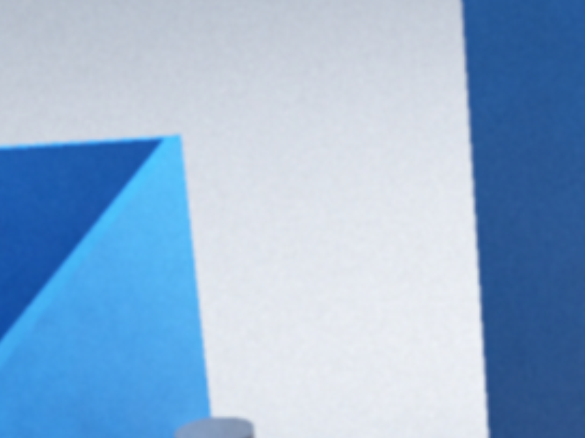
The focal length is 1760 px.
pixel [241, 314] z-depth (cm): 124.8
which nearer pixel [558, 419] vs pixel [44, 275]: pixel [558, 419]
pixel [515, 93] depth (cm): 43.9
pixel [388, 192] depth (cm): 155.9
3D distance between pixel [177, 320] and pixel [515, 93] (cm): 33.2
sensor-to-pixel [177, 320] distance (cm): 74.5
